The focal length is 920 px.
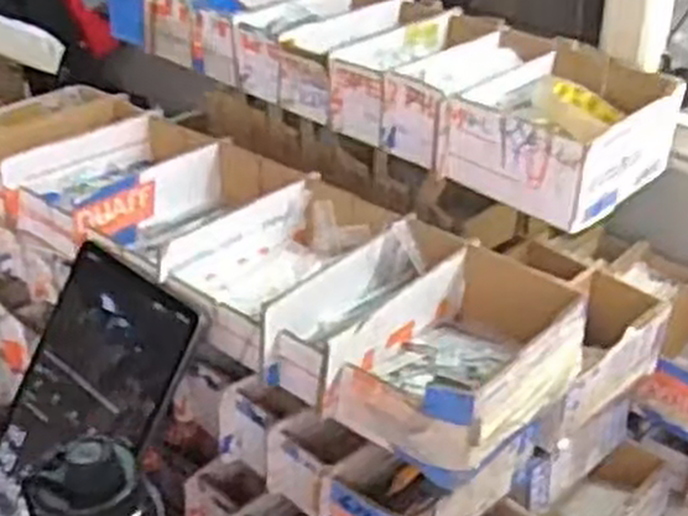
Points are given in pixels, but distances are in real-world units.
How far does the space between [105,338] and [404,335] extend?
248mm

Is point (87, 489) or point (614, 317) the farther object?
point (614, 317)

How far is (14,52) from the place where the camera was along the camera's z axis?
146.6 centimetres

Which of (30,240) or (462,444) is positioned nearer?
(462,444)

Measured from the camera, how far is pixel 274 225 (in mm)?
805

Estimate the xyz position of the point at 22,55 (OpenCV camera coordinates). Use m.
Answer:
(-0.494, -0.312, 1.456)

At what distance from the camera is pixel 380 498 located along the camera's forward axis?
0.62 metres

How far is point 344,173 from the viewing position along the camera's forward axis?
2.923ft

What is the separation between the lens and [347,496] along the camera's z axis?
0.61 m

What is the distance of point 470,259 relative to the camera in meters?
0.72

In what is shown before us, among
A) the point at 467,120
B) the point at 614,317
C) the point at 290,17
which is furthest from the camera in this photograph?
the point at 290,17

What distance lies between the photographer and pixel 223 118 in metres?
1.04

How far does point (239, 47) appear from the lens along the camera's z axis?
91.2 centimetres

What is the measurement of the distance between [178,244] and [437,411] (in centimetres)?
27.8

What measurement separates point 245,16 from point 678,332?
1.836 ft

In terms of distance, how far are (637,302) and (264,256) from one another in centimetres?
33.7

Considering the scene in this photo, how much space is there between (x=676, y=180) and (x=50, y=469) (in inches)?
27.40

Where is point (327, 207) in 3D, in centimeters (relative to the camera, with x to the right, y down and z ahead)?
(-1.4, -4.4, 81.0)

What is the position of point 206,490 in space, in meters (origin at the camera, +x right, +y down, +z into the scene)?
(-0.112, 0.189, 0.741)

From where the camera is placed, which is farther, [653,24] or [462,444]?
[653,24]

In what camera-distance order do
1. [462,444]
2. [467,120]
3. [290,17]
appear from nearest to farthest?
1. [462,444]
2. [467,120]
3. [290,17]

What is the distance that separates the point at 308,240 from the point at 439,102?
0.587 ft

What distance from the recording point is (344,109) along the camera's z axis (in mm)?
832
